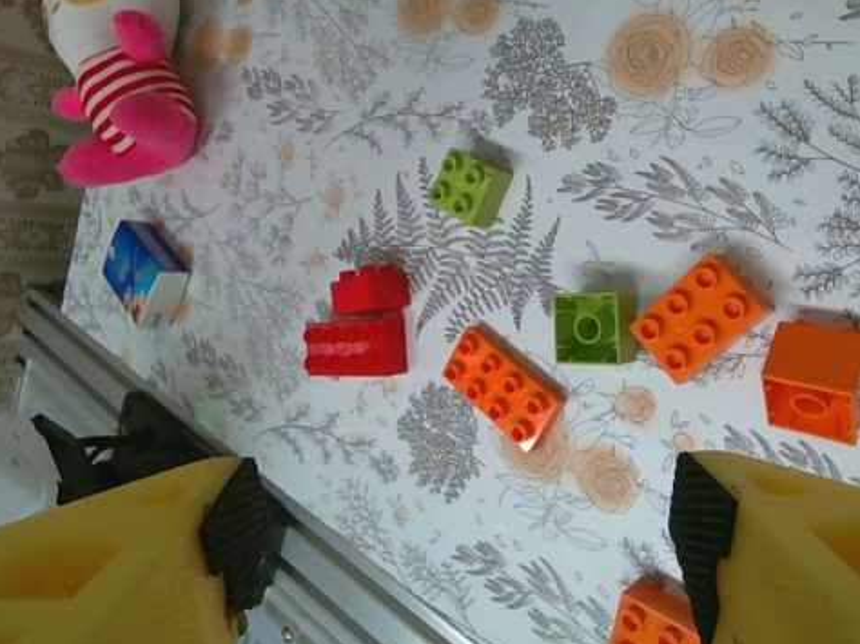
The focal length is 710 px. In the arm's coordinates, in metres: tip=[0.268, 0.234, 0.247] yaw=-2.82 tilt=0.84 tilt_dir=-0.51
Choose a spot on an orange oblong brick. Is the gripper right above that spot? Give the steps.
Orange oblong brick: at (503, 385)
Where the gripper would land: (802, 375)
Offset right in the picture ≈ -0.141 m
Offset up in the picture ≈ -0.010 m
Picture right, in the arm's axes = (cos(yaw), sin(yaw)) = (cos(-2.82), sin(-2.82)) = (-0.949, -0.316)
Picture up, in the arm's axes = (-sin(yaw), cos(yaw)) = (0.316, -0.949)
Move = offset right × picture right + offset up × picture up = -0.141 × (-0.949, -0.316) + (-0.010) × (0.316, -0.949) = (0.131, 0.054) m
Target = tip + move = (0.268, 0.234) + (0.131, 0.054) = (0.399, 0.288) m
Distance to move = √(0.131² + 0.054²) = 0.142 m
Lined up (within 0.02 m)? 0.142 ≥ 0.02, so no
